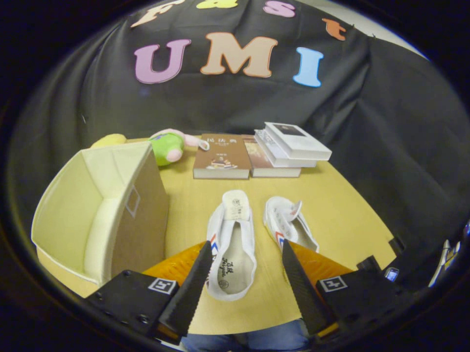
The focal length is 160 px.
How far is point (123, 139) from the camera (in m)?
0.448
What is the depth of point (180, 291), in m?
0.061
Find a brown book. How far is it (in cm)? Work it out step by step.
Pixel: (221, 157)
Edge pixels: (195, 156), (248, 156)
Size in the image = 248 − 195 = 53 px
True size ≈ 17.6 cm
Depth = focal length × true size ÷ size in the image = 160 × 17.6 ÷ 53 = 53.1 cm
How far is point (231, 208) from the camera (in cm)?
30.5
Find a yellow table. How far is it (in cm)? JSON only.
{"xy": [340, 214], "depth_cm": 40.4}
